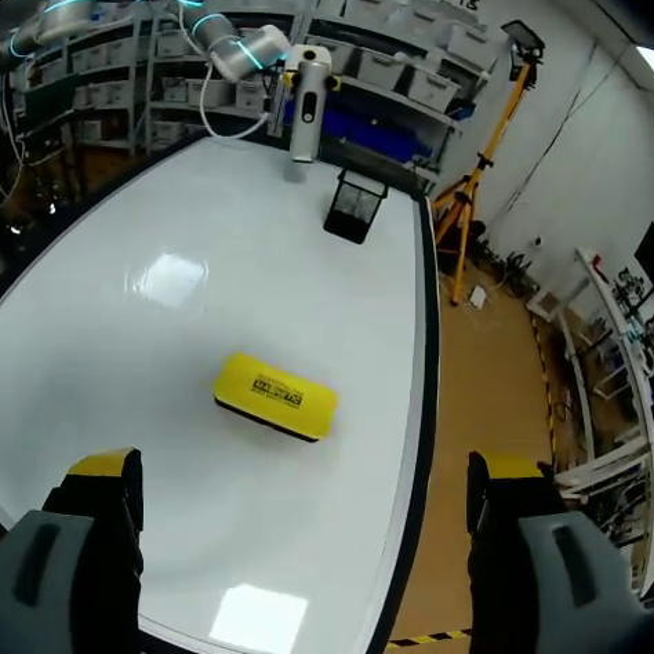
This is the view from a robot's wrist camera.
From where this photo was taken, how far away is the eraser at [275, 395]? 26 centimetres.
